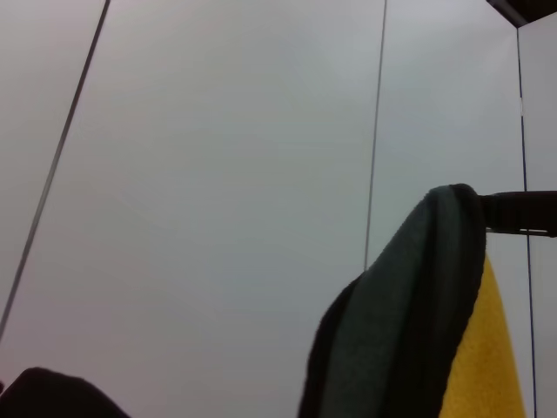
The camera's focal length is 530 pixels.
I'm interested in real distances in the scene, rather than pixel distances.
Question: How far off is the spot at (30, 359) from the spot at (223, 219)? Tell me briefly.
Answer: 22.2cm or so.

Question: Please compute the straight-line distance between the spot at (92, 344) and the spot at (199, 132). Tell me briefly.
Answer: Best guess: 23.8cm.

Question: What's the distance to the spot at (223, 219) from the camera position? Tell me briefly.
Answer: Looks like 55.9cm.

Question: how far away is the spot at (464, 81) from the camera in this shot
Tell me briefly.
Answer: Approximately 91.0cm.

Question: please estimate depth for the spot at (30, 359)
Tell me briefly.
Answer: 42.4cm, roughly.

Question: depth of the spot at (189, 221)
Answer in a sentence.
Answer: That's 53.4cm.

